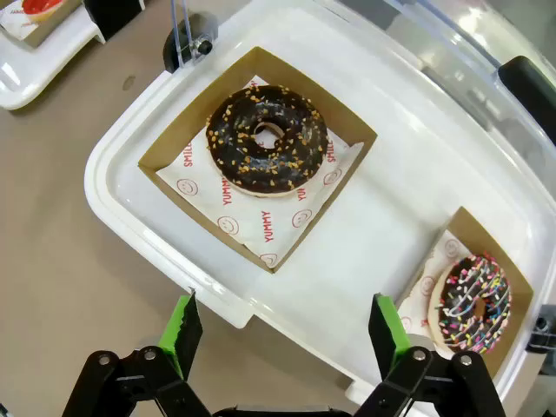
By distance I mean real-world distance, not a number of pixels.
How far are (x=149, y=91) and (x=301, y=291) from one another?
0.20 m

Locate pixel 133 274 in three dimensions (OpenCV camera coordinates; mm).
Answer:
(-119, 47, 236)

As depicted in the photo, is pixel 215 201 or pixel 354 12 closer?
pixel 215 201

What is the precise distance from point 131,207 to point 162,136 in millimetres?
60

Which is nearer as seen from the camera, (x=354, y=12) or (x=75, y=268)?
(x=75, y=268)

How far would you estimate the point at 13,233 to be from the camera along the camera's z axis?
22.3cm

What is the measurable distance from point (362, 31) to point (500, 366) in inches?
14.73

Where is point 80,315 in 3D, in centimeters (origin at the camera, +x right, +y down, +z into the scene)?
(-17.0, 8.5, 22.3)

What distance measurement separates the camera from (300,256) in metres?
0.25

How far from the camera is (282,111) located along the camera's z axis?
23.2cm

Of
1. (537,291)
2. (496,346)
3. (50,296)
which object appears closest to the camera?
(50,296)

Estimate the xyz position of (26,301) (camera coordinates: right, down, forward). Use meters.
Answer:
(-0.233, 0.078, 0.216)

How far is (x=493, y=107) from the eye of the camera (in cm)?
26.9

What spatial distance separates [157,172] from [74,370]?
7.62 inches

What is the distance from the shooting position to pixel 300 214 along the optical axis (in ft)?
0.83

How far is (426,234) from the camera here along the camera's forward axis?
10.50 inches

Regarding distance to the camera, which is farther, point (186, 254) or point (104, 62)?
point (104, 62)

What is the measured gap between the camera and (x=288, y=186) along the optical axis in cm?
22.6

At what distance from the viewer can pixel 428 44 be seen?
0.862ft

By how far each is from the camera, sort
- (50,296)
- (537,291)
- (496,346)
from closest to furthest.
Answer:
(50,296) → (496,346) → (537,291)

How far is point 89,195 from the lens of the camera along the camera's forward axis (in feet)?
0.70

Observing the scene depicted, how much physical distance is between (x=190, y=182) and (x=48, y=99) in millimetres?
190

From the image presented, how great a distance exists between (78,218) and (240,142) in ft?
0.51
